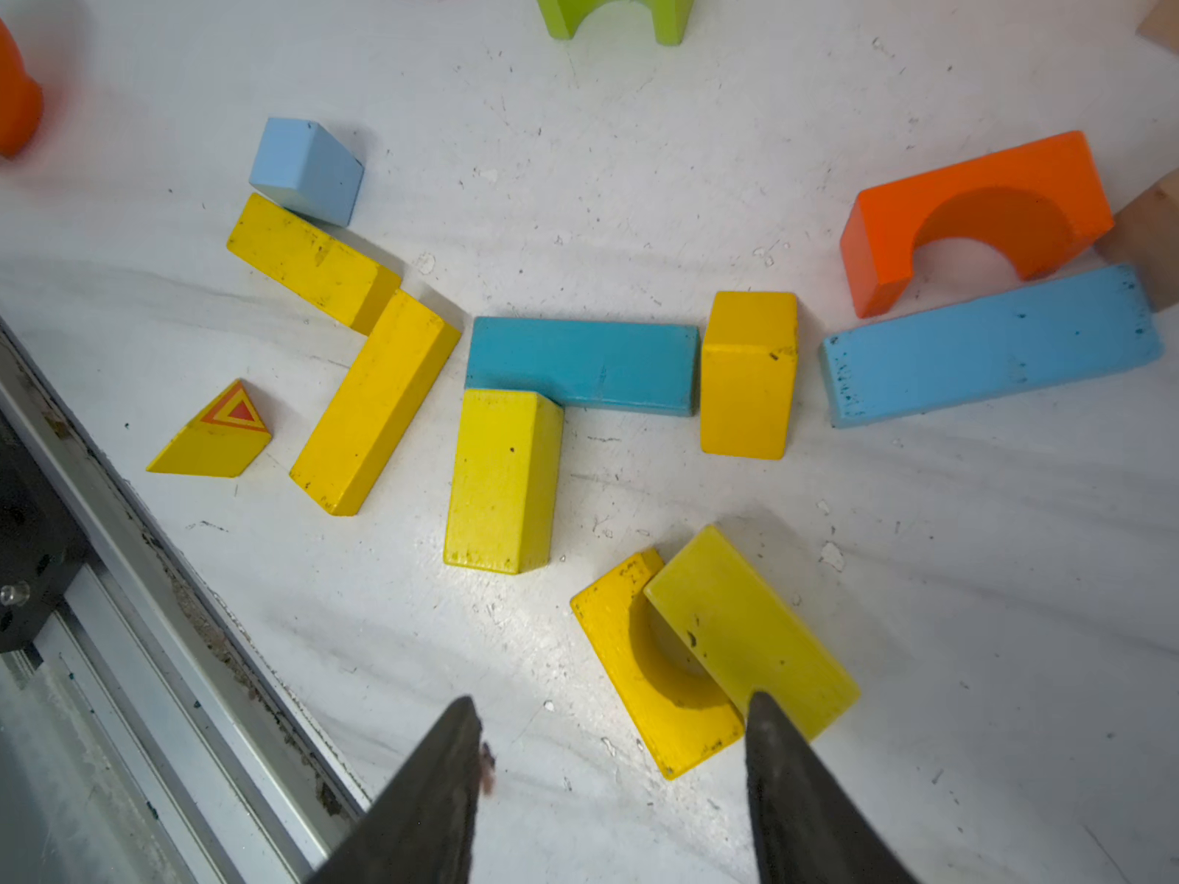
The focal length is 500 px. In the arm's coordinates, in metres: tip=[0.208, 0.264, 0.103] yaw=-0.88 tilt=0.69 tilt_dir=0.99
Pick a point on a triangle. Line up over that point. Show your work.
Triangle: pixel (216, 444)
Going straight down, the gripper lands at: (660, 650)
Offset right in the image ≈ -0.195 m
Offset up in the image ≈ 0.069 m
Image right, in the arm's axes = (cos(yaw), sin(yaw)) = (cos(-0.88), sin(-0.88)) = (0.637, -0.771)
Image up, in the arm's axes = (-sin(yaw), cos(yaw)) = (0.771, 0.637)
Move = offset right × image right + offset up × image up = -0.195 × (0.637, -0.771) + 0.069 × (0.771, 0.637) = (-0.071, 0.194) m
Target = tip + move = (0.208, 0.264) + (-0.071, 0.194) = (0.137, 0.458) m
Distance to move = √((-0.071)² + 0.194²) = 0.207 m
Already lined up (within 0.02 m)? 0.207 ≥ 0.02, so no
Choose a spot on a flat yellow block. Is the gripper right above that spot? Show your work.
Flat yellow block: pixel (755, 627)
Going straight down, the gripper lands at: (660, 650)
Offset right in the image ≈ 0.030 m
Offset up in the image ≈ 0.009 m
Image right, in the arm's axes = (cos(yaw), sin(yaw)) = (cos(-0.88), sin(-0.88)) = (0.637, -0.771)
Image up, in the arm's axes = (-sin(yaw), cos(yaw)) = (0.771, 0.637)
Move = offset right × image right + offset up × image up = 0.030 × (0.637, -0.771) + 0.009 × (0.771, 0.637) = (0.026, -0.017) m
Target = tip + move = (0.208, 0.264) + (0.026, -0.017) = (0.234, 0.247) m
Distance to move = √(0.026² + (-0.017)²) = 0.031 m
Lined up (within 0.02 m)? 0.031 ≥ 0.02, so no
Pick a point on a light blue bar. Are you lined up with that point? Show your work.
Light blue bar: pixel (993, 345)
Going straight down, the gripper lands at: (660, 650)
Offset right in the image ≈ 0.104 m
Offset up in the image ≈ 0.088 m
Image right, in the arm's axes = (cos(yaw), sin(yaw)) = (cos(-0.88), sin(-0.88)) = (0.637, -0.771)
Image up, in the arm's axes = (-sin(yaw), cos(yaw)) = (0.771, 0.637)
Move = offset right × image right + offset up × image up = 0.104 × (0.637, -0.771) + 0.088 × (0.771, 0.637) = (0.134, -0.024) m
Target = tip + move = (0.208, 0.264) + (0.134, -0.024) = (0.342, 0.240) m
Distance to move = √(0.134² + (-0.024)²) = 0.136 m
Lined up (within 0.02 m)? 0.136 ≥ 0.02, so no
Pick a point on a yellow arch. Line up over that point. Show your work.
Yellow arch: pixel (632, 658)
Going straight down, the gripper lands at: (660, 650)
Offset right in the image ≈ -0.008 m
Offset up in the image ≈ -0.001 m
Image right, in the arm's axes = (cos(yaw), sin(yaw)) = (cos(-0.88), sin(-0.88)) = (0.637, -0.771)
Image up, in the arm's axes = (-sin(yaw), cos(yaw)) = (0.771, 0.637)
Move = offset right × image right + offset up × image up = -0.008 × (0.637, -0.771) + (-0.001) × (0.771, 0.637) = (-0.006, 0.006) m
Target = tip + move = (0.208, 0.264) + (-0.006, 0.006) = (0.202, 0.270) m
Distance to move = √((-0.006)² + 0.006²) = 0.008 m
Already lined up (within 0.02 m)? 0.008 < 0.02, so yes
